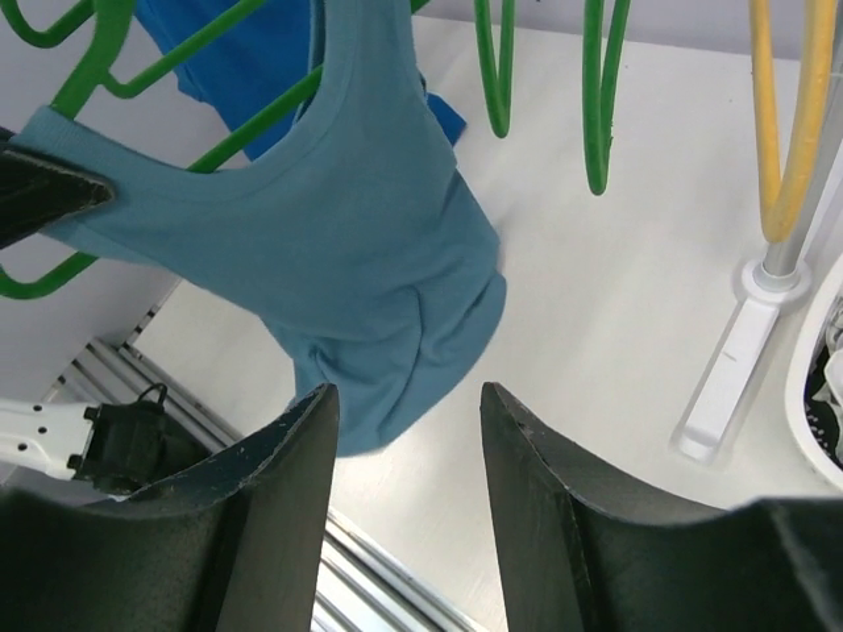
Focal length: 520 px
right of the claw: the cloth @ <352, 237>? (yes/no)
No.
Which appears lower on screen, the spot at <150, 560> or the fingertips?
The spot at <150, 560>.
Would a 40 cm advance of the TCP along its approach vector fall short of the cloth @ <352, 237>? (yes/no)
No.
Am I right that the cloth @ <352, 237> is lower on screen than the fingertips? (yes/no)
No.
